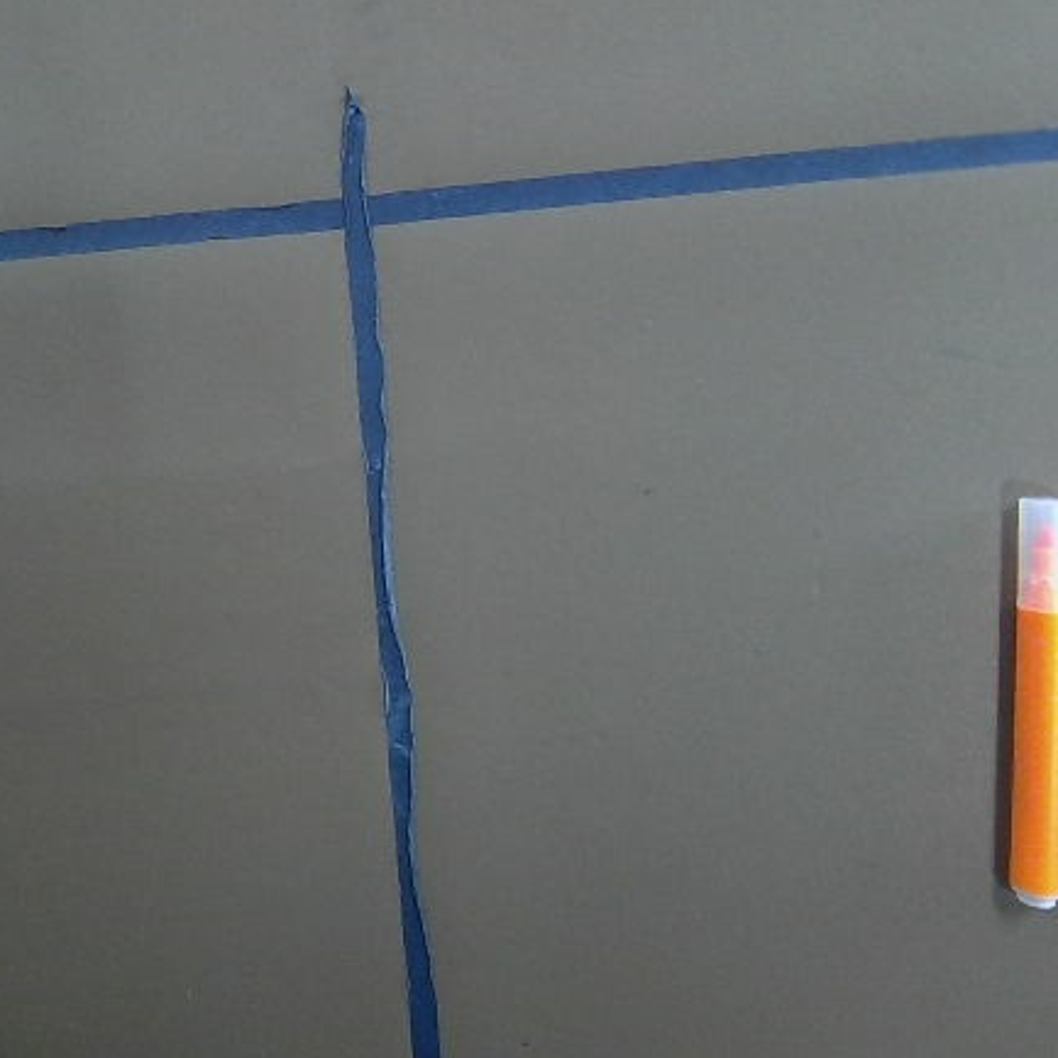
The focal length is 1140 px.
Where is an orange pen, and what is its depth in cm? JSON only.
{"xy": [1042, 704], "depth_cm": 36.7}
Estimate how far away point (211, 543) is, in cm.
38.7
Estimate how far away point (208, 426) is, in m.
0.384
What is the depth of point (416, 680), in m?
0.386
